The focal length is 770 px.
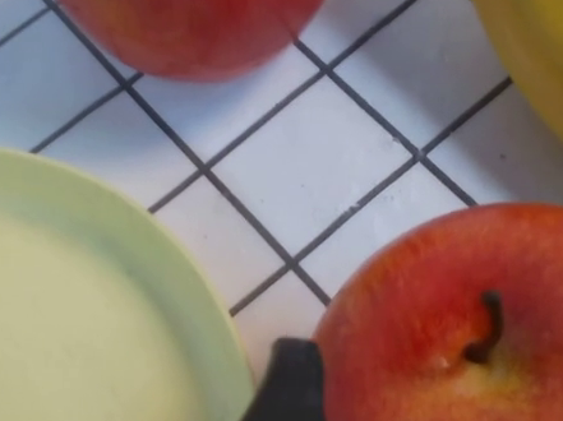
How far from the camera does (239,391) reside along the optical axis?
7.54 inches

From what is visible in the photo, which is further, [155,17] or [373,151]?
[373,151]

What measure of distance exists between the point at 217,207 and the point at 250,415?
0.452ft

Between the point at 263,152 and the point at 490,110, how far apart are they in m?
0.068

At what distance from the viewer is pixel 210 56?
0.207 metres

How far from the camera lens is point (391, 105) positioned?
234 mm

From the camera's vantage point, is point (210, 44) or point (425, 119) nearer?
point (210, 44)

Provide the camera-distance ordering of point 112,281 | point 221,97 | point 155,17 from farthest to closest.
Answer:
1. point 221,97
2. point 112,281
3. point 155,17

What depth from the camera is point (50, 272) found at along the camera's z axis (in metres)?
0.218

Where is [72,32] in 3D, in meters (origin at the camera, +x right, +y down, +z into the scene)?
(-0.068, -0.058, 0.256)

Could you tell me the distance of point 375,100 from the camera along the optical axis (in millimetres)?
236

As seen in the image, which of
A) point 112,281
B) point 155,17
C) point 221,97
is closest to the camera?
point 155,17

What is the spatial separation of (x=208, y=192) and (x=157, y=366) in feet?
0.177

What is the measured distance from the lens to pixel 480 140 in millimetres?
227

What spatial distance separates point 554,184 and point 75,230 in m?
0.135

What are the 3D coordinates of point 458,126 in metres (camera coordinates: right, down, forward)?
(0.052, -0.024, 0.230)

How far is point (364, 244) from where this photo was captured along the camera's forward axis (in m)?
0.218

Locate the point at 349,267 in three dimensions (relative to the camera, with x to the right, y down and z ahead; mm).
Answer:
(19, 16, 216)

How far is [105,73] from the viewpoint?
24.8 centimetres

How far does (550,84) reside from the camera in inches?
7.69

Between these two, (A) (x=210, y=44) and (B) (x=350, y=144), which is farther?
(B) (x=350, y=144)

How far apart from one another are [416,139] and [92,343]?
109 mm

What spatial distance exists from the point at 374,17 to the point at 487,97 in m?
0.045
